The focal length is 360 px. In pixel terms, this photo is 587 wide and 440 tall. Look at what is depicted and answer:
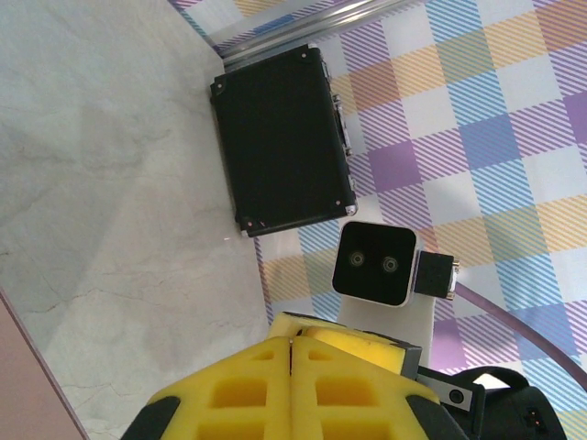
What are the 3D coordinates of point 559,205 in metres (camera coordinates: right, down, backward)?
(0.480, -0.027, -0.630)

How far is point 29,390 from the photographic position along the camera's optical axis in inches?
6.77

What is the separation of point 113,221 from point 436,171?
57.4cm

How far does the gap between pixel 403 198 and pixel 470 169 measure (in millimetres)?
134

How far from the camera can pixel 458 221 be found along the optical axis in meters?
0.673

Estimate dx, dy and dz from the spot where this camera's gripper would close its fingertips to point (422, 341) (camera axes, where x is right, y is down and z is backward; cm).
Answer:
(6.9, 2.8, -9.4)

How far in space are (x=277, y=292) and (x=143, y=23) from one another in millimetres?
537

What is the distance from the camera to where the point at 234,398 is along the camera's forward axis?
0.234ft

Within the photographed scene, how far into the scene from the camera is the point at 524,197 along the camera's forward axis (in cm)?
64.5

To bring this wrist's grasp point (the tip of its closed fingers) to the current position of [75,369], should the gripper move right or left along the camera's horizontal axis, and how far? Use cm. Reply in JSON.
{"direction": "left", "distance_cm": 17.4}

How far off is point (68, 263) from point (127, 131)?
7.17 inches

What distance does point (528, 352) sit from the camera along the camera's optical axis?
627 millimetres

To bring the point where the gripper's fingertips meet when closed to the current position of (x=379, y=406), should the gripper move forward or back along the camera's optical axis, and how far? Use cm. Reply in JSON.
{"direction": "back", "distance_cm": 3.2}

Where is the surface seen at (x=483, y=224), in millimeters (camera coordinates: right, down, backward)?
(361, 5, -661)

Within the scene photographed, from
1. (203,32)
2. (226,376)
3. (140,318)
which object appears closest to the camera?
(226,376)

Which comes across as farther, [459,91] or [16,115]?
[459,91]

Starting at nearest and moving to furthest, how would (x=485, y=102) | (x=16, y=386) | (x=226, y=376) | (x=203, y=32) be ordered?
(x=226, y=376)
(x=16, y=386)
(x=485, y=102)
(x=203, y=32)

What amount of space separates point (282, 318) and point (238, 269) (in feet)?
1.667

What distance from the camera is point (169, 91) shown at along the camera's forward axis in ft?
1.741

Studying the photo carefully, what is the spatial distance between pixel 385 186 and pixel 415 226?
0.098 meters

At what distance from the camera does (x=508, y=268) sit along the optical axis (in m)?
0.645

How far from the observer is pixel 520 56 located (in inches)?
26.03

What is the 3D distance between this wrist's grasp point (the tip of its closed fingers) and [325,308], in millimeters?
660

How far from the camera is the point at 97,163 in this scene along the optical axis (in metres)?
0.363

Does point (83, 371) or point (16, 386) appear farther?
point (83, 371)

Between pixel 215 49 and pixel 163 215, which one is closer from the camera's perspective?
pixel 163 215

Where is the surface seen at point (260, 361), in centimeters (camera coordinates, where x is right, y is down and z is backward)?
(-0.6, 3.0, -7.6)
